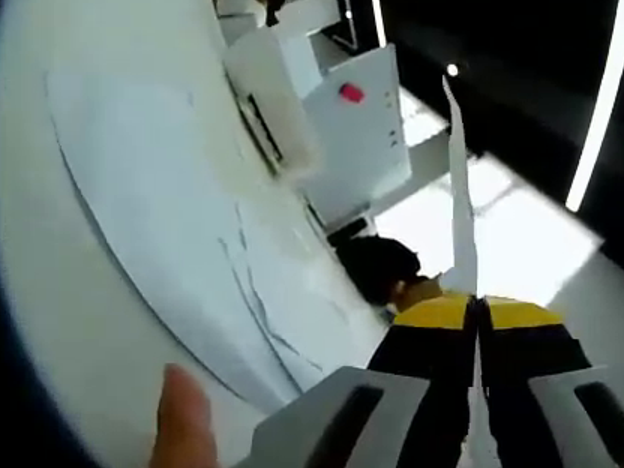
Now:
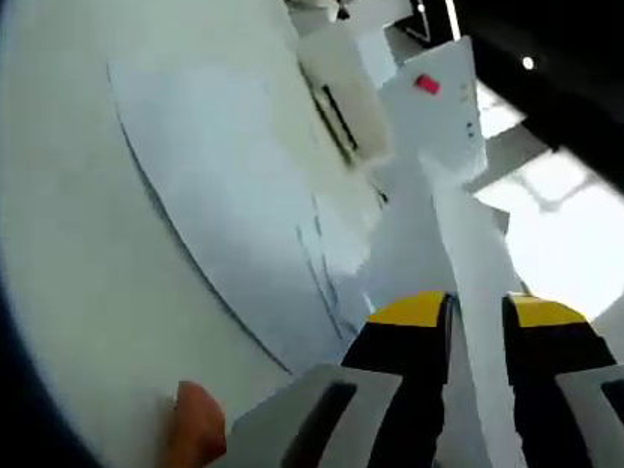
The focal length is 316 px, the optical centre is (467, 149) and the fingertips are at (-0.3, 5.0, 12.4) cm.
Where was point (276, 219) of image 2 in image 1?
[203, 233]
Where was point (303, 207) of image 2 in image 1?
[228, 221]
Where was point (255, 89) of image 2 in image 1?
[182, 100]
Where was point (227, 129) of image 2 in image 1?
[154, 140]
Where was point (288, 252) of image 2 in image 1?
[215, 264]
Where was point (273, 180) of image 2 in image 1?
[199, 192]
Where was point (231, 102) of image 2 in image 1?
[159, 112]
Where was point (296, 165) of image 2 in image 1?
[220, 177]
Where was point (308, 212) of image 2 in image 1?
[233, 225]
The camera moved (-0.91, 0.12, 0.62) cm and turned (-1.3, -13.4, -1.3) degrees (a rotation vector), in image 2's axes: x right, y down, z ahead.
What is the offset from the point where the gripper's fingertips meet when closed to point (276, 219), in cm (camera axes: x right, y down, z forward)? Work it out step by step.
Match in image 1: (203, 233)
Lens distortion: too large to triangulate
Estimated depth ≈ 17.9 cm
Right of the camera ≈ -12.7 cm
Down from the camera ≈ 4.7 cm
From the fingertips = (right, down, depth) - fingertips = (-12.7, 4.7, 17.9) - (-0.3, 5.0, 12.4) = (-12.4, -0.3, 5.5) cm
Between the fingers? no
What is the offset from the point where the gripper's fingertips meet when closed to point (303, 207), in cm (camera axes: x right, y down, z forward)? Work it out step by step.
Match in image 1: (228, 221)
Lens distortion: too large to triangulate
Estimated depth ≈ 25.3 cm
Right of the camera ≈ -14.7 cm
Down from the camera ≈ 5.2 cm
From the fingertips = (right, down, depth) - fingertips = (-14.7, 5.2, 25.3) - (-0.3, 5.0, 12.4) = (-14.4, 0.2, 12.9) cm
Between the fingers? no
